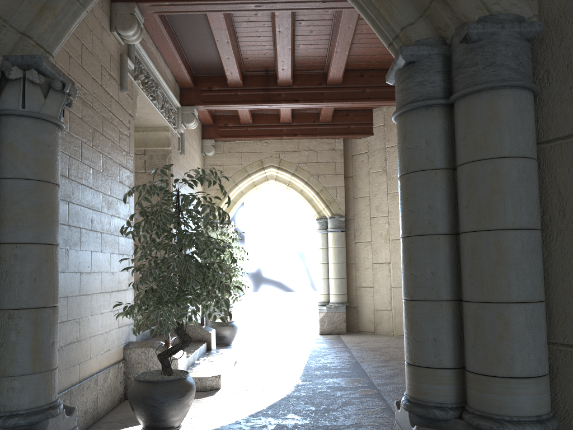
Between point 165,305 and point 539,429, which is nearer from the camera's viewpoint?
point 539,429

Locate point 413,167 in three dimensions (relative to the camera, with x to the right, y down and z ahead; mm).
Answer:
(460, -258, 1799)

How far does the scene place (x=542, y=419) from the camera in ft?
5.04

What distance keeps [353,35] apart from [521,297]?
380 centimetres

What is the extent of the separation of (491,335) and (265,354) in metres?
4.33

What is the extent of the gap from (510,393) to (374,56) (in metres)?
4.76

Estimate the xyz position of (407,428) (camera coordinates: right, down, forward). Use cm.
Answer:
(44, 69, 179)

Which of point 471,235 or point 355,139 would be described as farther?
point 355,139

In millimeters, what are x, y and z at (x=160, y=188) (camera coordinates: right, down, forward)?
(-781, -305, 3083)

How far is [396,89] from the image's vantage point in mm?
1899

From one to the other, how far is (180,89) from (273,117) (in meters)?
1.83

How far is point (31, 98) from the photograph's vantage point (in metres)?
1.79

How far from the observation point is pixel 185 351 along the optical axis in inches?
184

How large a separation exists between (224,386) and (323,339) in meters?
2.94

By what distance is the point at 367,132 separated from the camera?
7396 millimetres

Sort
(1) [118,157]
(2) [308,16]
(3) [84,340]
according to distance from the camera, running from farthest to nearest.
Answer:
(2) [308,16] → (1) [118,157] → (3) [84,340]

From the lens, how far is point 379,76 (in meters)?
5.93

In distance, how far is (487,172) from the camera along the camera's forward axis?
161 centimetres

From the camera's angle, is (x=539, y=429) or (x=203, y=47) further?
(x=203, y=47)

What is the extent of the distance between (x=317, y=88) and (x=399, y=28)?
4230 mm

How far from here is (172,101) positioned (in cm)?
547

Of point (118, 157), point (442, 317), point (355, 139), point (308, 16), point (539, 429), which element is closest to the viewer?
point (539, 429)

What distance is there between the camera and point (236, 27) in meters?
4.86
